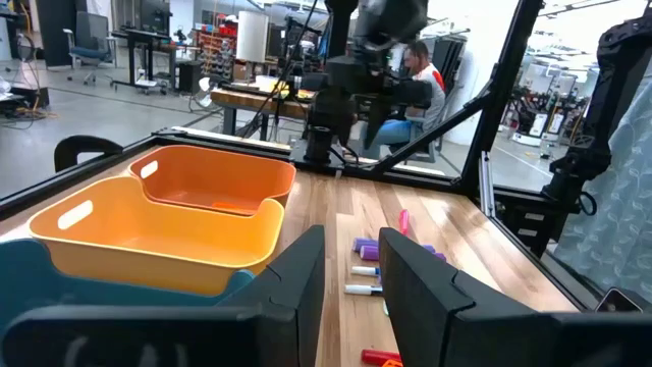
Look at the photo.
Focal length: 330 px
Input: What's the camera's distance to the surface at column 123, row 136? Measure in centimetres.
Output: 292.6 centimetres or so.
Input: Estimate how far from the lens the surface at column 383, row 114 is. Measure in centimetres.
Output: It's about 48.2 centimetres away.
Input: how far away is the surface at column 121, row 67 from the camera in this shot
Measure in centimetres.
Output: Maybe 483.6 centimetres.
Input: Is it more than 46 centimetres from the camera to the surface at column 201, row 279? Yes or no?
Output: no
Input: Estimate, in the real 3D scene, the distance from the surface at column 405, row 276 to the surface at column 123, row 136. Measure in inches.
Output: About 135.0 inches apart.
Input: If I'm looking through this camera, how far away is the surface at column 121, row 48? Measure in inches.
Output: It's 184.8 inches away.
